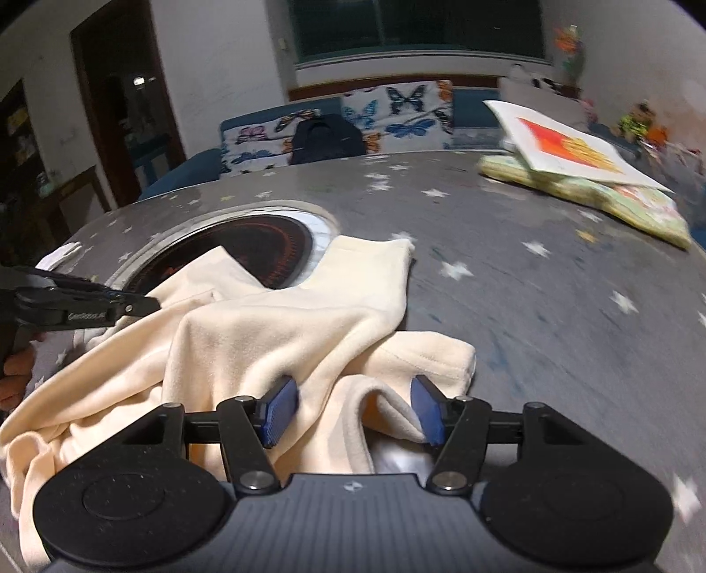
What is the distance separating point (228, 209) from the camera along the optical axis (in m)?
0.444

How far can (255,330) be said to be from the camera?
14.6 centimetres

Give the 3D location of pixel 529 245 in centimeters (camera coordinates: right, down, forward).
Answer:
(16.1, -5.5, 26.7)

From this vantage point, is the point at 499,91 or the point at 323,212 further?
the point at 499,91

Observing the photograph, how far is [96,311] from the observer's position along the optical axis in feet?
0.609

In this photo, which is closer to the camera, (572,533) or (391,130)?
(572,533)

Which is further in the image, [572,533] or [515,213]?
[515,213]

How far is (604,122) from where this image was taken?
1387 mm

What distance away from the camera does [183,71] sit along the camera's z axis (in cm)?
153.1

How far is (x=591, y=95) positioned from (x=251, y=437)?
8.408 ft

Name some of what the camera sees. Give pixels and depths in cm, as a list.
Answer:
- dark backpack (329, 137): 143.9 cm
- garment (274, 335): 14.7 cm

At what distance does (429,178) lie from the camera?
0.421m

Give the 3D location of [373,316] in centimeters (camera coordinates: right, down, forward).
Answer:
(1.1, 0.6, 16.7)

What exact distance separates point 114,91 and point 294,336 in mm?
4121

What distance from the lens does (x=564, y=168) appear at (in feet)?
1.087

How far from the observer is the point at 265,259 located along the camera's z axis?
31.4cm

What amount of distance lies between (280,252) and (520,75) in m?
2.047

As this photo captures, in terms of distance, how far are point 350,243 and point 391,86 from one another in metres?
1.668
